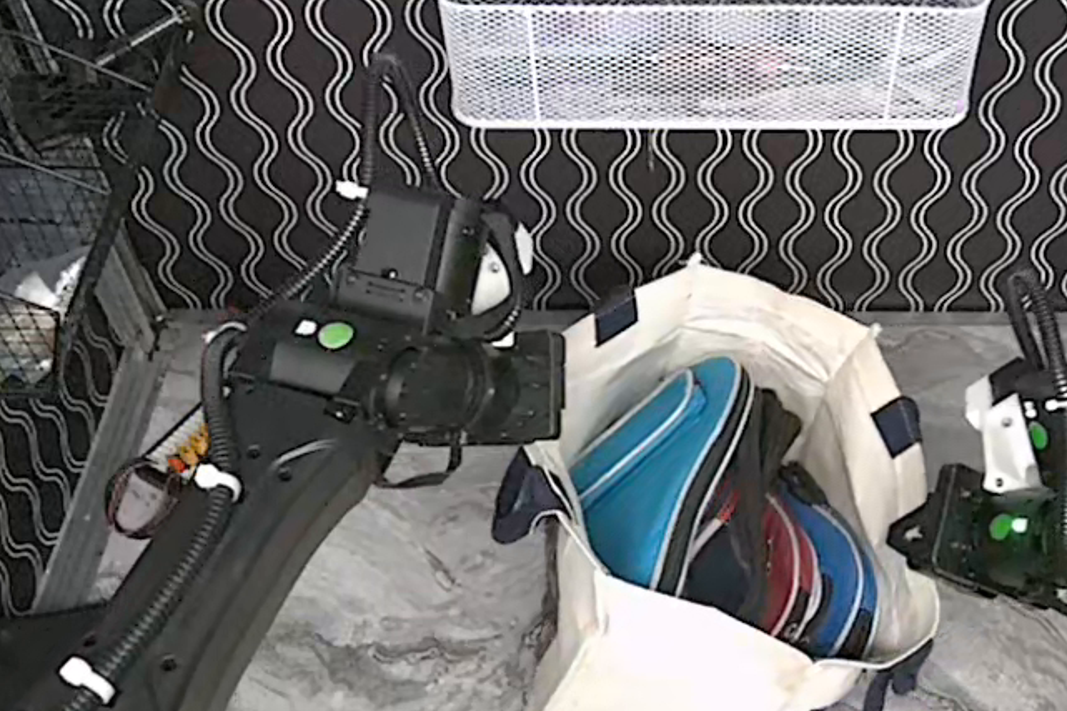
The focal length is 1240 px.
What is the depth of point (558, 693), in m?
0.807
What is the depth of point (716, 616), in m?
0.731
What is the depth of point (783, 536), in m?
0.900
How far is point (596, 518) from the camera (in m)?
0.896
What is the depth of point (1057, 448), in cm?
65.0
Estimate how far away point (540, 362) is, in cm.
72.6
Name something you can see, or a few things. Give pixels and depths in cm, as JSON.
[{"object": "white wire mesh basket", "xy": [714, 17], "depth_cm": 129.6}]
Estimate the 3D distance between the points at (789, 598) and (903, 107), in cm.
37.7
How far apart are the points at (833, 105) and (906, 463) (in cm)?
27.9
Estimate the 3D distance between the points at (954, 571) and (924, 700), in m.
0.269
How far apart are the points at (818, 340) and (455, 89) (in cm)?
33.0
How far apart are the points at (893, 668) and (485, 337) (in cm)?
31.5
